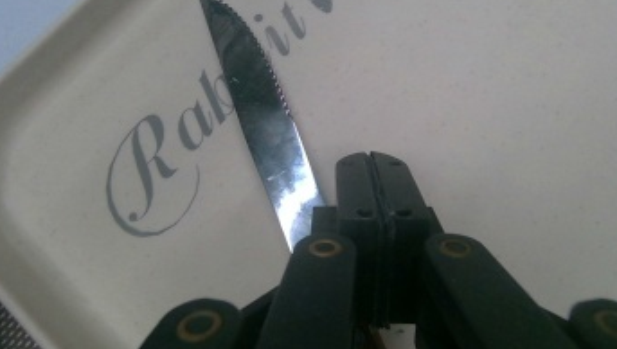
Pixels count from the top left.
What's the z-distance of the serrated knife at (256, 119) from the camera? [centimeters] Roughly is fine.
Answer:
12 centimeters.
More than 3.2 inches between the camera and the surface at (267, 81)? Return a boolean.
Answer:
True
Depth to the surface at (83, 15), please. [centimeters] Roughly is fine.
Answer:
It's roughly 12 centimeters from the lens.
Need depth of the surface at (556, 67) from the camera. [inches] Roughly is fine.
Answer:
That's 5 inches.
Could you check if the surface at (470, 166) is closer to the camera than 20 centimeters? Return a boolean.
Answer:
True
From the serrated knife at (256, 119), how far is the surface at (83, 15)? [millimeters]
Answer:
Roughly 64 millimeters.
